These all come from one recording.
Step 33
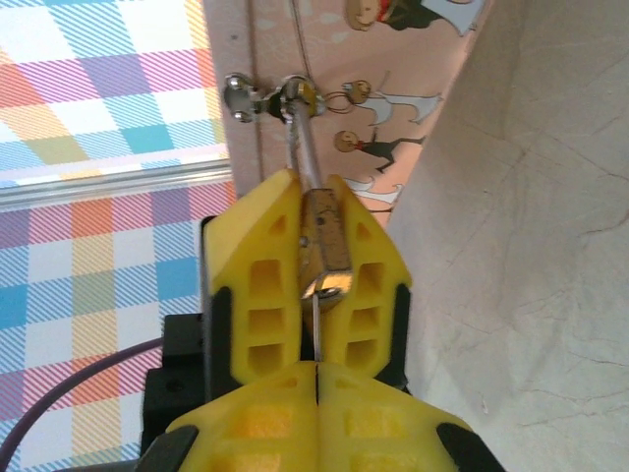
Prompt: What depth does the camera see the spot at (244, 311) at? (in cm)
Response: 10.4 centimeters

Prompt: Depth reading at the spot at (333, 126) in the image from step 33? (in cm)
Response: 16.4 centimeters

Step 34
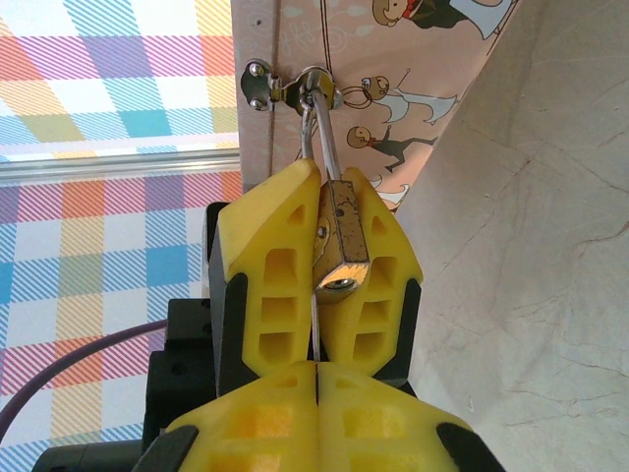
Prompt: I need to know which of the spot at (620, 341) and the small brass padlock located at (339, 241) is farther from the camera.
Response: the spot at (620, 341)

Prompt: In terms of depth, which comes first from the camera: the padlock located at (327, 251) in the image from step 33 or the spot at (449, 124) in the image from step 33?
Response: the padlock located at (327, 251) in the image from step 33

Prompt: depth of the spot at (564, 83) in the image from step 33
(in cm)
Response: 14.8 centimeters

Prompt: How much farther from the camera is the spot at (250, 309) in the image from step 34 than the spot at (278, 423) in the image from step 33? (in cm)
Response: 3.3 centimeters

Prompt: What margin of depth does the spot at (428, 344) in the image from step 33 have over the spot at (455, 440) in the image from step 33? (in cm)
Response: 25.1 centimeters

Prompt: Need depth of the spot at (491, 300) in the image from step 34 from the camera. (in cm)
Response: 21.7 centimeters

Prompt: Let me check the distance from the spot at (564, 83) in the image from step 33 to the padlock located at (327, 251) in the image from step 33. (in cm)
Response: 12.4 centimeters

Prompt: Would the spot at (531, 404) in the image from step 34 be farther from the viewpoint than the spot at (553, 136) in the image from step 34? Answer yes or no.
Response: yes

